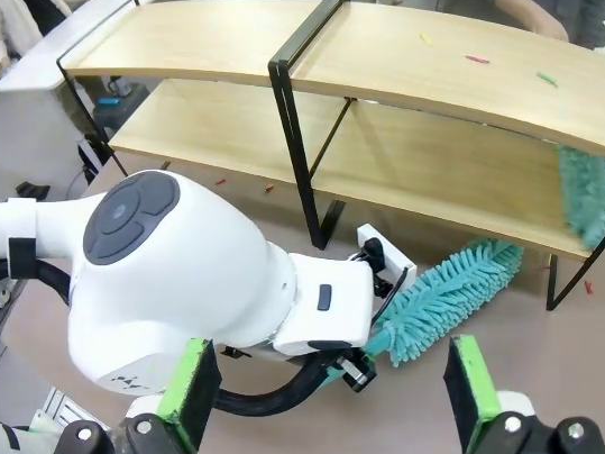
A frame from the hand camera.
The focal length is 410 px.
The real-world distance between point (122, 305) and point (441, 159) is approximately 0.466 m.
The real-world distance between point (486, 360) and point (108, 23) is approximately 0.830 m.
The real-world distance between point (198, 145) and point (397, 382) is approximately 0.480 m.
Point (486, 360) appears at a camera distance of 0.529 m.
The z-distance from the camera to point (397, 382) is 0.539 m.
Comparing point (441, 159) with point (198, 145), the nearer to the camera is point (441, 159).
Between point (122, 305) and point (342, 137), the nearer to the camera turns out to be point (122, 305).
